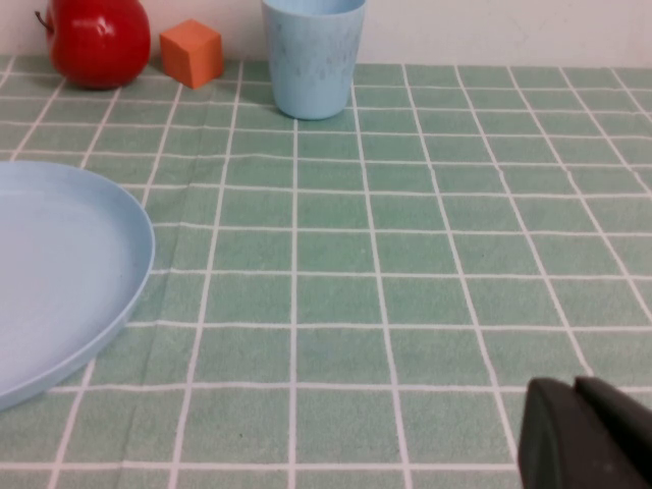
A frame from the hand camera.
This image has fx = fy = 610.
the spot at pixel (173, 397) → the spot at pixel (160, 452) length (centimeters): 2.8
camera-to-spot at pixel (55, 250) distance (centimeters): 36.1
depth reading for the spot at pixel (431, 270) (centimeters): 37.0
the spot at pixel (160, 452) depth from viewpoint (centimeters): 26.6
